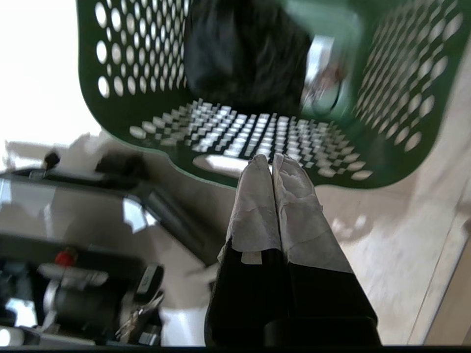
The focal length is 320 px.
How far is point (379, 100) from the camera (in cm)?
47.3
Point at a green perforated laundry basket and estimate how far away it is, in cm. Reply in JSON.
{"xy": [362, 147], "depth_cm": 44.1}
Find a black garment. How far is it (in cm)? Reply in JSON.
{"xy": [246, 43], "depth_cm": 50.1}
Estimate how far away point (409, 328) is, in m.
0.73
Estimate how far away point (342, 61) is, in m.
0.57
